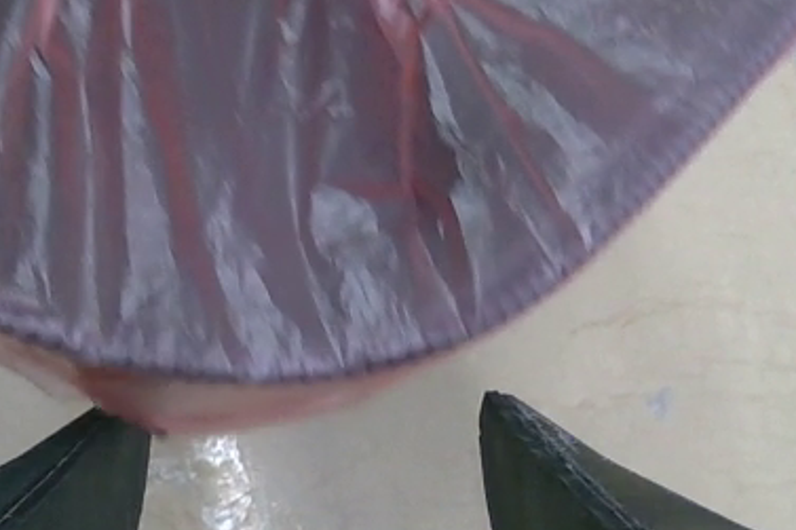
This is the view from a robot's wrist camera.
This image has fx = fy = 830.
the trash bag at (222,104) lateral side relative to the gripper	left
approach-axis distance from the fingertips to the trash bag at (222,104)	1.9 cm
